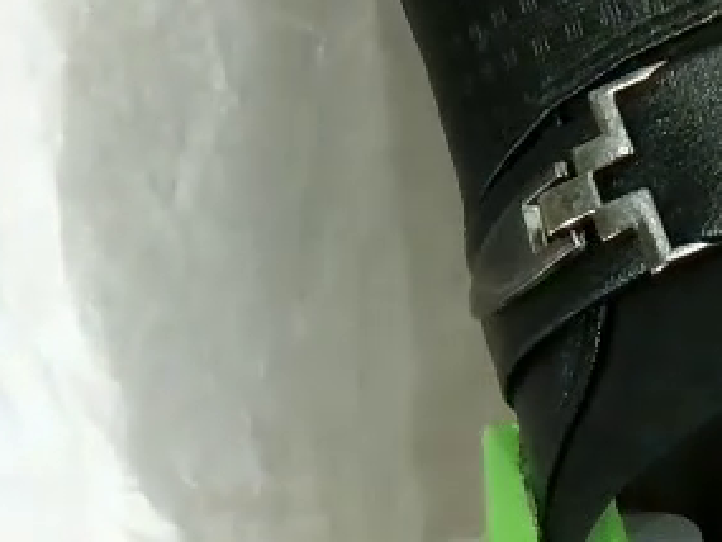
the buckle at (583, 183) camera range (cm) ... 10.5
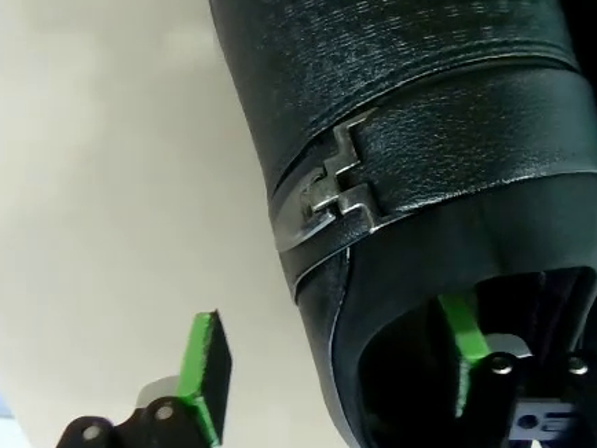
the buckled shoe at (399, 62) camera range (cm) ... 9.3
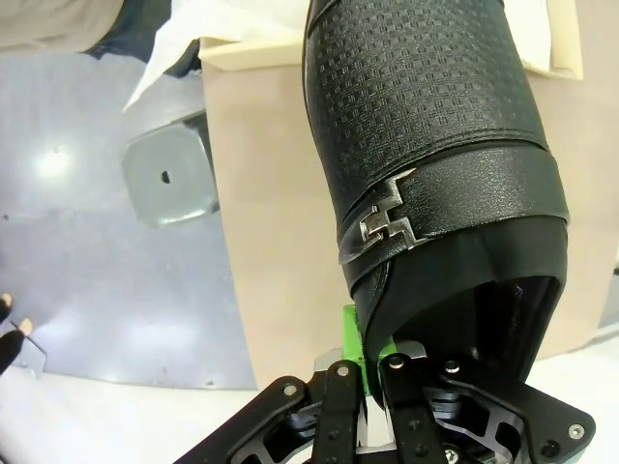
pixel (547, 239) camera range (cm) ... 9.3
